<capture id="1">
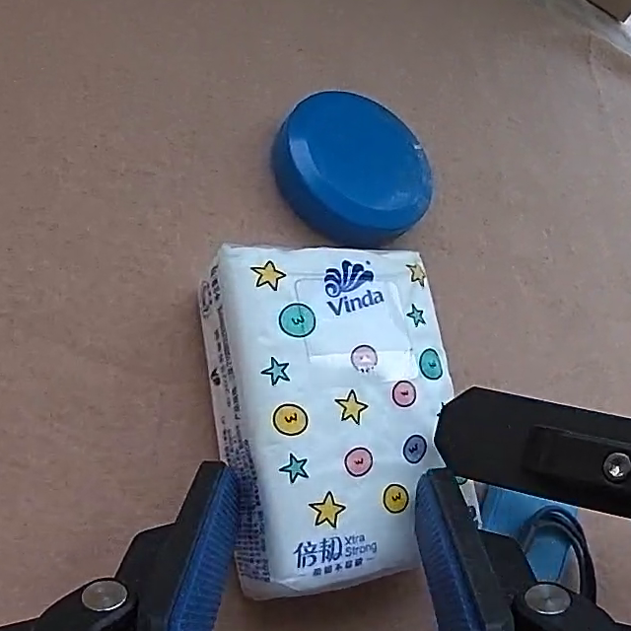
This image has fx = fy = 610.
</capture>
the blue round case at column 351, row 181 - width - 4.9 centimeters
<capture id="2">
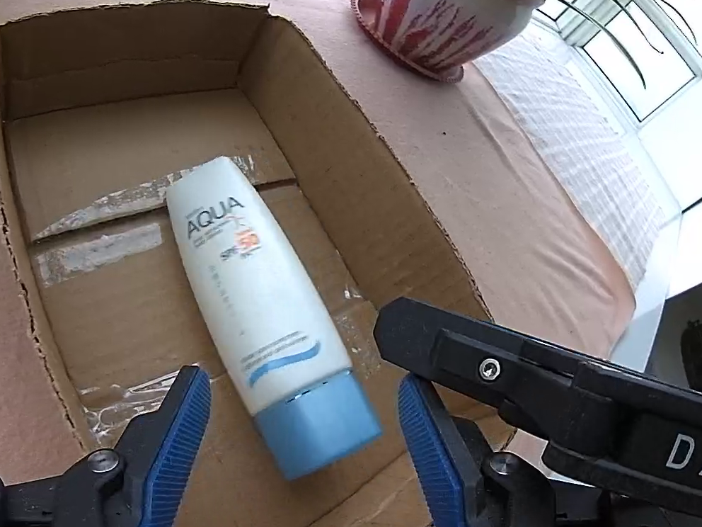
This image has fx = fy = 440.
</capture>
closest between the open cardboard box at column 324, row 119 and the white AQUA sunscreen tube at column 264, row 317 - The white AQUA sunscreen tube
